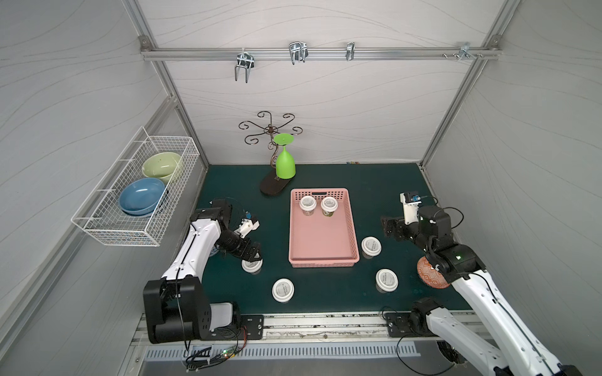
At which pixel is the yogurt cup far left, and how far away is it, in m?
(308, 203), 0.992 m
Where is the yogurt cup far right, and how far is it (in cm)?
(329, 204), 99.7 cm
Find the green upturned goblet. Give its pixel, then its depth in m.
(284, 170), 0.931 m
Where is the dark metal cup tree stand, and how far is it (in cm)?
(272, 185), 112.5 cm
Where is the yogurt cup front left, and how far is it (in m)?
(282, 290), 0.765 m
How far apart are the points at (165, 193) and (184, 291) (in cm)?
32.3
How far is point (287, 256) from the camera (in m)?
0.823
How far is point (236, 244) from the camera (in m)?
0.708
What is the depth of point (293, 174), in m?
0.954
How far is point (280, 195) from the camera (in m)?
1.108
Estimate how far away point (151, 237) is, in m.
0.569
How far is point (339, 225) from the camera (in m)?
0.991
